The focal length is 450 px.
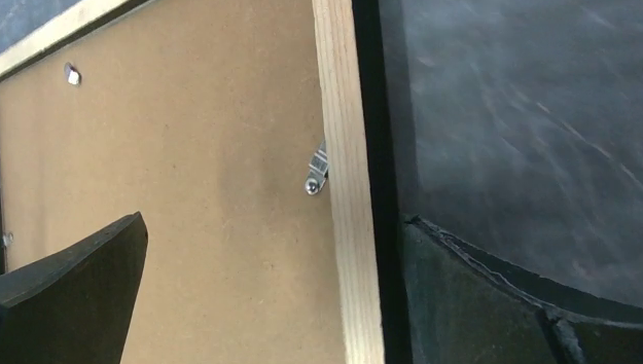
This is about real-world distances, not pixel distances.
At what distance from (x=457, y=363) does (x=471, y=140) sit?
70 millimetres

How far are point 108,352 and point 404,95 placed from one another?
4.79 inches

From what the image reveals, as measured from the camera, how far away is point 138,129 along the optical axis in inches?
9.12

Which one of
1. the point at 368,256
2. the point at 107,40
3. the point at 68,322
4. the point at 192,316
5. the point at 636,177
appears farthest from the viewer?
the point at 107,40

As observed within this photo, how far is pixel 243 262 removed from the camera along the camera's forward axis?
19.4 cm

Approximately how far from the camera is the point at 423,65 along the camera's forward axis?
15.4 cm

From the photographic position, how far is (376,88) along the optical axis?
6.22 inches

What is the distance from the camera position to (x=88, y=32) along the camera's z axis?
0.839ft

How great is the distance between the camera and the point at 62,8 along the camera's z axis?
0.280 m

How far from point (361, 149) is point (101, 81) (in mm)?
180

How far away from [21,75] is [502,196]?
339mm

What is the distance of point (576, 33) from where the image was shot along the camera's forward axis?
0.131 metres

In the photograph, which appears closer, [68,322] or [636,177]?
[68,322]

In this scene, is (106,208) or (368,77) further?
(106,208)

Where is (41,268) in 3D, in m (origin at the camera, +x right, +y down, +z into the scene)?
(-0.061, 0.019, 0.090)

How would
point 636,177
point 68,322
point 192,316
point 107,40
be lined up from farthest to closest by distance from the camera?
point 107,40 → point 192,316 → point 636,177 → point 68,322

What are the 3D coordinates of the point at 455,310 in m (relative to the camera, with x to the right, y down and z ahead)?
(0.030, 0.029, 0.106)

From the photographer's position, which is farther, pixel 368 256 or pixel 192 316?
pixel 192 316

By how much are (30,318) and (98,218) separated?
0.201 metres

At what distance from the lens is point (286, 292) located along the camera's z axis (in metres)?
0.182

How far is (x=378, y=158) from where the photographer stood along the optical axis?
0.156 meters

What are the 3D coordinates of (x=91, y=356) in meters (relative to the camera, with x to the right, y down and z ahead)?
(-0.054, 0.041, 0.100)

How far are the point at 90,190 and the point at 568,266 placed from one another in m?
0.248
